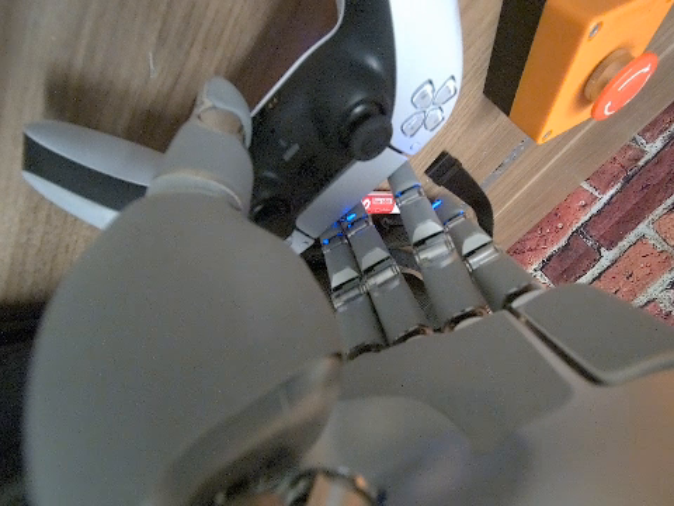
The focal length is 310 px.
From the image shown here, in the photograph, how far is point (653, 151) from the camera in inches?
17.39

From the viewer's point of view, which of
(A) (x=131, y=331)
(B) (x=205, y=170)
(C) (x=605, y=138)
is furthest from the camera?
(C) (x=605, y=138)

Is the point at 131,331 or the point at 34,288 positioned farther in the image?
the point at 34,288

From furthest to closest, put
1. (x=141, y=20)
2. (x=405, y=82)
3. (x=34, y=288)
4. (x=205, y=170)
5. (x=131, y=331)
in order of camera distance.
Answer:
1. (x=34, y=288)
2. (x=141, y=20)
3. (x=405, y=82)
4. (x=205, y=170)
5. (x=131, y=331)

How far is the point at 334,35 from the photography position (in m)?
0.10

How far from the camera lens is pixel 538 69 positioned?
7.28 inches

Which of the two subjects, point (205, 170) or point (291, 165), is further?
point (291, 165)

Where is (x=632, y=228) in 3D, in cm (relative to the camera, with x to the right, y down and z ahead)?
(47.6, -3.7, 44.8)

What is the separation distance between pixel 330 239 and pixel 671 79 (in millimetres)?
539

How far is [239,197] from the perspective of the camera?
82 mm

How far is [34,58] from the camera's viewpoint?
13.3 cm

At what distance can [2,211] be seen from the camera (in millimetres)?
168

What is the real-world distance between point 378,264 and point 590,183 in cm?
57.2

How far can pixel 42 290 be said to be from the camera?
0.21 meters

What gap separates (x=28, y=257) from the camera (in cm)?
18.9

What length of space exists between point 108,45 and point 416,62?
123mm

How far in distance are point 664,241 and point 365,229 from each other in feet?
1.85

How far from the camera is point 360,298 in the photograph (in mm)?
118

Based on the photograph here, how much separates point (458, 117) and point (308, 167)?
18.4cm

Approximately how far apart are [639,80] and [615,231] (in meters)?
0.41

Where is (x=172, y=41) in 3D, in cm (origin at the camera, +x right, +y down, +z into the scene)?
(-6.9, -8.2, 14.4)

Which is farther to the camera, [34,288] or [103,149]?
[34,288]

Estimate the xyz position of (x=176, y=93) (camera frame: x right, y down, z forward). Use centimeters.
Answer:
(-7.4, -6.8, 15.9)
